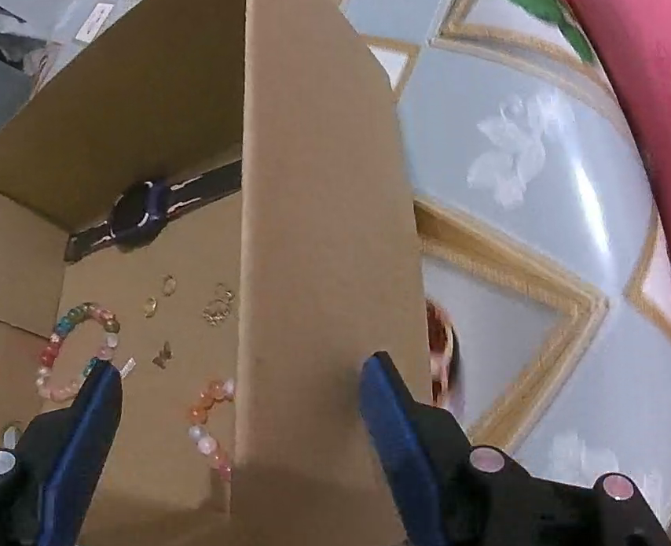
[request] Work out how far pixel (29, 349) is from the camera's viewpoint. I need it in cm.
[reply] 31.3 centimetres
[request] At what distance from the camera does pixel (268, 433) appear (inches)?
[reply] 4.0 inches
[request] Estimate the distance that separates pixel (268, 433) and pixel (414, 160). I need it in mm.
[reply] 163 millimetres
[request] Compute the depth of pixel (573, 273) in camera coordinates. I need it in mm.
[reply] 177 millimetres
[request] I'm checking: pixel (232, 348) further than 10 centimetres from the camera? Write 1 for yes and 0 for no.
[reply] 1
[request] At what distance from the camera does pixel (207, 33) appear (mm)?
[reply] 207 millimetres
